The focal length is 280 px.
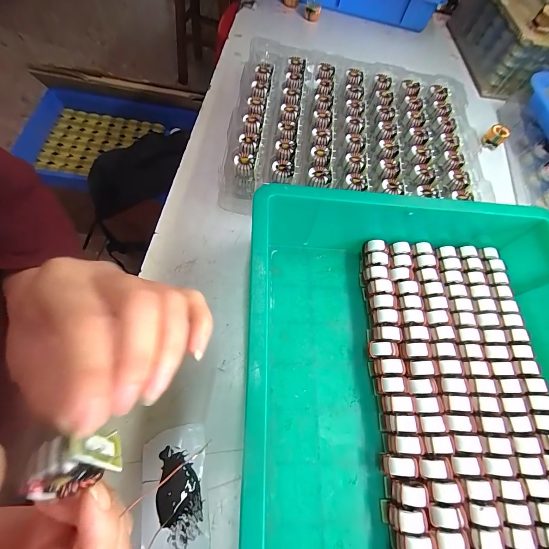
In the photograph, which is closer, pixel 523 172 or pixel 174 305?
pixel 174 305

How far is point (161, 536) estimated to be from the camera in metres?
0.203

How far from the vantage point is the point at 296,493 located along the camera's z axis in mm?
220

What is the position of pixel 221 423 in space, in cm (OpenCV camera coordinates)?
(-4.4, 12.5, 23.8)

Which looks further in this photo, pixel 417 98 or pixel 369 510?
pixel 417 98

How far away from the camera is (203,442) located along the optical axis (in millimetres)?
230

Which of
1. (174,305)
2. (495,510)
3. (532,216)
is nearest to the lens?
(174,305)

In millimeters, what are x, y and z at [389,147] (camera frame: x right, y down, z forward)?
(138, -152, 340)

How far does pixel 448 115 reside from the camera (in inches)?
14.89

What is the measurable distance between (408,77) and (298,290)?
1.174 feet

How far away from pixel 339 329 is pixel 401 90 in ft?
1.145

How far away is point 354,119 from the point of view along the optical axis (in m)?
0.352

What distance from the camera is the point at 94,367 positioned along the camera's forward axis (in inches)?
4.11

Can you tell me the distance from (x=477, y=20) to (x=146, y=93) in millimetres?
698

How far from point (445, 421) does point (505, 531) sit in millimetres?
79

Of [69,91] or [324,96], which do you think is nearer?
[324,96]

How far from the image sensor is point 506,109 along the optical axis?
0.471 metres

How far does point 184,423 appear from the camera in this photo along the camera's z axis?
0.233 meters

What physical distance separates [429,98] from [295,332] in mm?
378

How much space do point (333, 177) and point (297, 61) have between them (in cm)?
20.5

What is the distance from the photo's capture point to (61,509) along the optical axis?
11.3cm

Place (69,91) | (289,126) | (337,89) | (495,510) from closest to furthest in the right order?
1. (495,510)
2. (289,126)
3. (337,89)
4. (69,91)

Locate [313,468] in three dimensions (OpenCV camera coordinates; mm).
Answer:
(32, 157, 228)
